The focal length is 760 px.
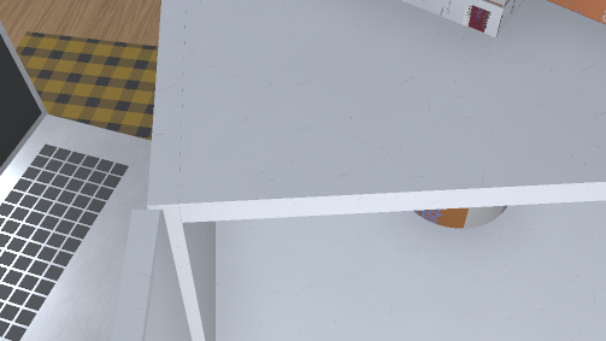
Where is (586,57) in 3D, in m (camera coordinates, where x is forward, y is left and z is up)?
(0.411, -0.150, 0.060)

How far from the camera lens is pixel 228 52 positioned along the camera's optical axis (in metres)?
0.412

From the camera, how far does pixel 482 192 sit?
35.4 cm

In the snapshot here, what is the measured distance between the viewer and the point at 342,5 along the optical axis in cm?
43.9

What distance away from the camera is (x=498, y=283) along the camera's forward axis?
55.5 cm

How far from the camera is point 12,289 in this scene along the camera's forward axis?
2.574 feet

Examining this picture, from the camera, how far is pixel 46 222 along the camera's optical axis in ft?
2.762

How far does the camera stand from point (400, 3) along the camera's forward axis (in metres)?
0.441

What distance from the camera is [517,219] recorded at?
593 mm

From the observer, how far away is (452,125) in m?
0.377
